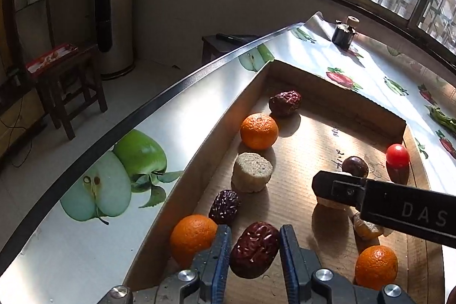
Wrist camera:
Query: Planning a pinch grasp on the red date at (255, 249): how wide is it?
A) 21 millimetres
B) 82 millimetres
C) 162 millimetres
D) 41 millimetres
Result: A)
